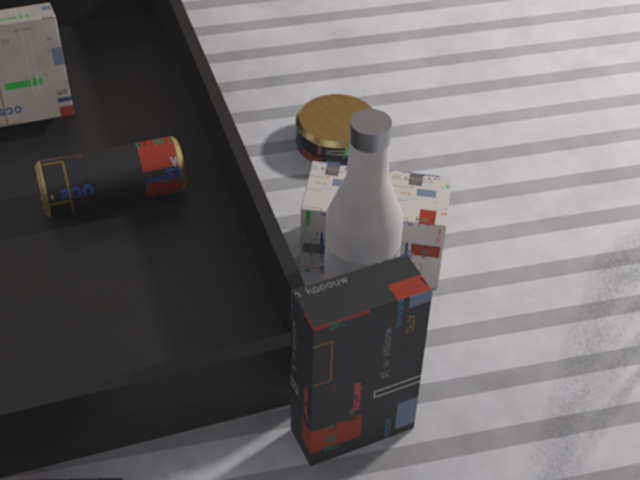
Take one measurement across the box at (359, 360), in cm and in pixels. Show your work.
Physical size ≈ 9.8 cm
Edges: (291, 360), (422, 360)
Size in the image = 422 - 291 = 131 px
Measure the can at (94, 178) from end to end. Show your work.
Physical size ≈ 13.2 cm
Edges: (40, 189), (182, 161)
Size in the image = sqrt((182 - 40)^2 + (189 - 161)^2) = 145 px
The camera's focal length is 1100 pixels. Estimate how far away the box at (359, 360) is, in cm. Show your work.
Depth = focal length * physical size / size in the image = 1100 * 9.8 / 131 = 82.3 cm
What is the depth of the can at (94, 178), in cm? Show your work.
Depth = focal length * physical size / size in the image = 1100 * 13.2 / 145 = 100.1 cm
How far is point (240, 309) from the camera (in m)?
0.96
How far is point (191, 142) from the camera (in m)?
1.12
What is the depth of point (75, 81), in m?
1.19
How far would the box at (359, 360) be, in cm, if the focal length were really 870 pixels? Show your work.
Depth = focal length * physical size / size in the image = 870 * 9.8 / 131 = 65.1 cm
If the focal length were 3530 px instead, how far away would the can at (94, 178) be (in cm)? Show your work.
Depth = focal length * physical size / size in the image = 3530 * 13.2 / 145 = 321.4 cm
